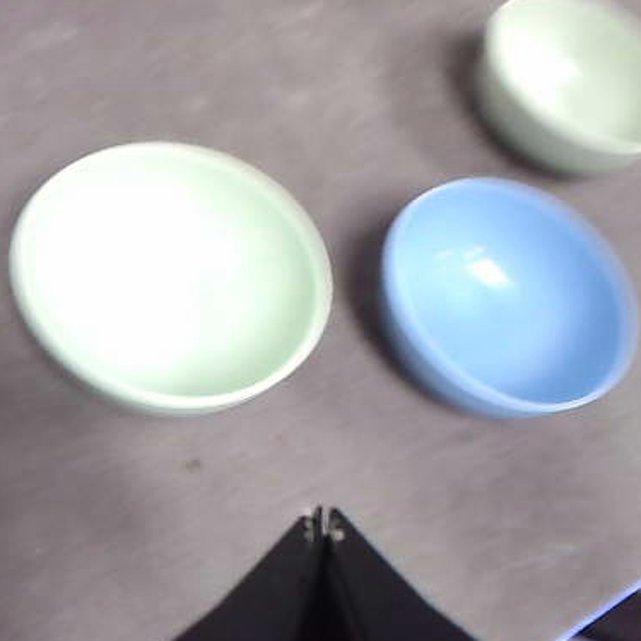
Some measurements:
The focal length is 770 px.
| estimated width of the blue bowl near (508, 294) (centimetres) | 14.1 |
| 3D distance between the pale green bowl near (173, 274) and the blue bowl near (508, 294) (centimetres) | 19.2 |
